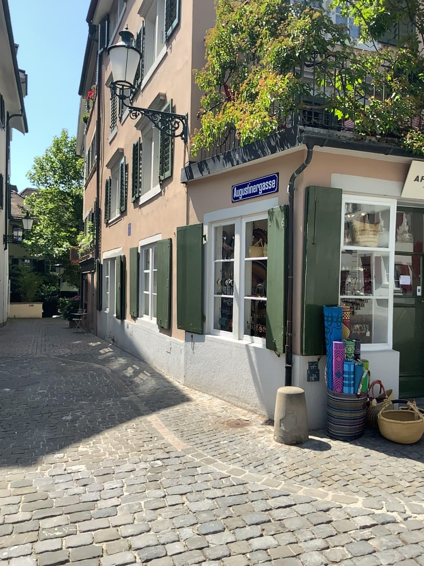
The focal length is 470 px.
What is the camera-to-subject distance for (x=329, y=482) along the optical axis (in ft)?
11.7

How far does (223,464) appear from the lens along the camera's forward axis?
3.88 m

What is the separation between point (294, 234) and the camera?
4809 mm

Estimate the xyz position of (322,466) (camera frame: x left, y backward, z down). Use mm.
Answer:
(-892, -3848, 1507)

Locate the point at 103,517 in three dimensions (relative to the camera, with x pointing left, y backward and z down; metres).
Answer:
(0.72, -3.11, 1.55)

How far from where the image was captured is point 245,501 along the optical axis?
3.27m

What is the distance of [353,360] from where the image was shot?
4512 millimetres

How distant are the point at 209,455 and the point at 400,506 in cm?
155

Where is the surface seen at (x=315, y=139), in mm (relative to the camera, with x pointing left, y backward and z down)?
(-1047, -4805, -1444)

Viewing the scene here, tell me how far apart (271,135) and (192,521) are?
12.3ft

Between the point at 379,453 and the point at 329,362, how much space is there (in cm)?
97

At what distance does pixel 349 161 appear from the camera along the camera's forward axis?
4840mm

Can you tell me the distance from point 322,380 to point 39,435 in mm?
2887

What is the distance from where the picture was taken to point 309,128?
478 centimetres

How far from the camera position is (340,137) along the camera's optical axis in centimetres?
476

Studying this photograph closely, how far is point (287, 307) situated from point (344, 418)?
1.19 metres

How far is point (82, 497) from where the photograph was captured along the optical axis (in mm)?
3365
